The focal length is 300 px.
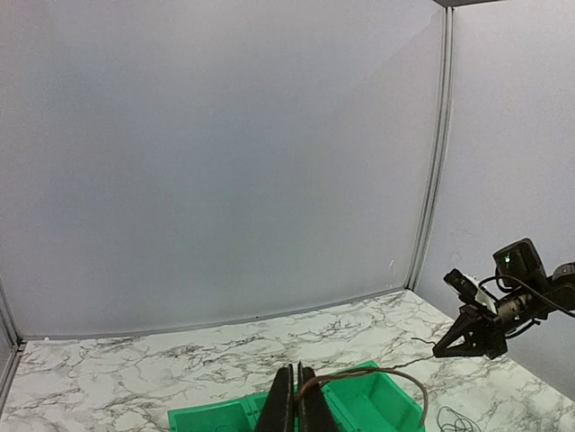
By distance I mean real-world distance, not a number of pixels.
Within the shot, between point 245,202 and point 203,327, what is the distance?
0.317 m

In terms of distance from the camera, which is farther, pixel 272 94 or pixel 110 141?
pixel 272 94

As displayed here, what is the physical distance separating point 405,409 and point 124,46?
823 millimetres

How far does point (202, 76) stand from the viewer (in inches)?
21.24

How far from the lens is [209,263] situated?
2.188 ft

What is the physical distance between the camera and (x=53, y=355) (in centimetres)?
47.2

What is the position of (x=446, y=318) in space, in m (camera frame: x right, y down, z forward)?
(0.449, 0.280, 0.778)

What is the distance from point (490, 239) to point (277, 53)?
724 millimetres

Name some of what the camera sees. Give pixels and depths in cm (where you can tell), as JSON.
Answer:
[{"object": "bin", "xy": [207, 418], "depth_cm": 37.3}, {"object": "stretched cable", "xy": [395, 371]}]

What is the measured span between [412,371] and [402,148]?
583mm

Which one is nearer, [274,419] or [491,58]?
[274,419]

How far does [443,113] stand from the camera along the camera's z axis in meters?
0.813

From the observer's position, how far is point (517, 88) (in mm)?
593

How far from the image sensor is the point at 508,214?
662 mm

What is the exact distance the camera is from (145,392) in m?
0.457

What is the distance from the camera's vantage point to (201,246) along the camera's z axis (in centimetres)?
64.7

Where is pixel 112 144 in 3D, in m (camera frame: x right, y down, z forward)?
(-0.351, -0.151, 0.506)

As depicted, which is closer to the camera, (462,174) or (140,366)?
(140,366)
